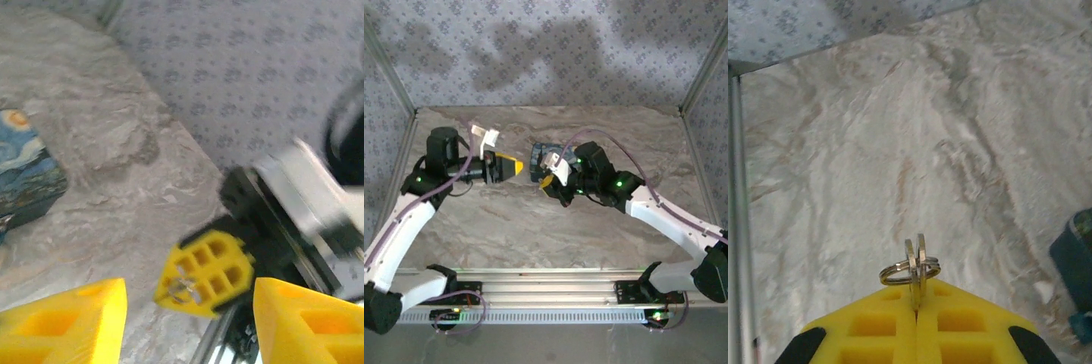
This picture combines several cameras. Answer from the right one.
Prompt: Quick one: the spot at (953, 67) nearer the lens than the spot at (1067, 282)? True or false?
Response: false

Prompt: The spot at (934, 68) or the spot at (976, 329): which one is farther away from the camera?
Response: the spot at (934, 68)

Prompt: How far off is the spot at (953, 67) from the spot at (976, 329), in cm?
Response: 48.7cm

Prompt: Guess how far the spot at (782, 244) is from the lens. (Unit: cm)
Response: 35.6cm

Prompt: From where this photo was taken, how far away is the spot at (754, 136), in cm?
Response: 45.9cm

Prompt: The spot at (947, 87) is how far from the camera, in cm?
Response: 47.4cm

